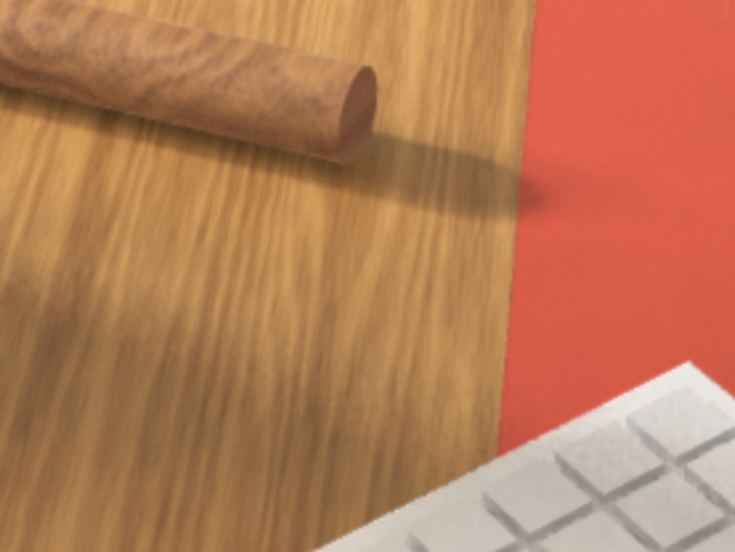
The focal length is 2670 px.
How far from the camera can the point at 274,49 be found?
65.8 cm

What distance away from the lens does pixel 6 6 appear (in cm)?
67.6

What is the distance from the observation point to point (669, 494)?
1.785 feet

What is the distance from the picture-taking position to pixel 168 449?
58.3 centimetres

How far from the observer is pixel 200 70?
2.154 ft

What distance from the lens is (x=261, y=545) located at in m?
0.559

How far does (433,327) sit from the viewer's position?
0.613 m

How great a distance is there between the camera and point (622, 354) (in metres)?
0.605

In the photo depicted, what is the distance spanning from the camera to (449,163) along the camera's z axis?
0.662 m
